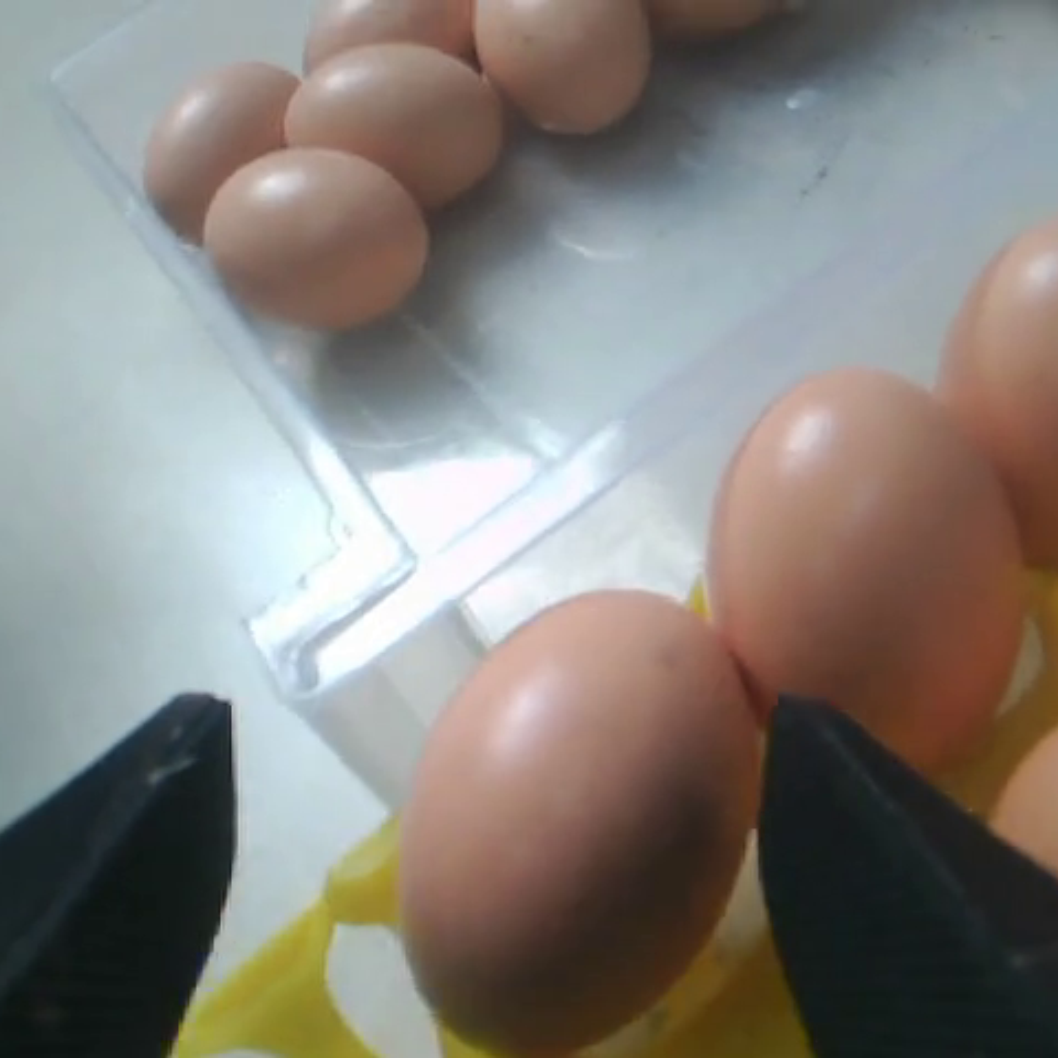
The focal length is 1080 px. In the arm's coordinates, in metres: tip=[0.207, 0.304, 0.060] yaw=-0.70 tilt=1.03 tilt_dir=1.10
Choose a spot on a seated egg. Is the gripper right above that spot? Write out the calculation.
Seated egg: at (569, 816)
Going straight down, the gripper lands at: (511, 778)
Offset right in the picture: about 0.006 m
Offset up in the picture: about -0.004 m
Picture right, in the arm's axes = (cos(yaw), sin(yaw)) = (cos(-0.70), sin(-0.70)) = (0.765, -0.644)
Picture up, in the arm's axes = (-sin(yaw), cos(yaw)) = (0.644, 0.765)
Move = offset right * picture right + offset up * picture up = 0.006 * (0.765, -0.644) + (-0.004) * (0.644, 0.765) = (0.002, -0.007) m
New position = tip + move = (0.207, 0.304) + (0.002, -0.007) = (0.209, 0.297) m
Length of the move = sqrt(0.002^2 + (-0.007)^2) = 0.007 m
Lined up (within 0.02 m)? 0.007 < 0.02, so yes
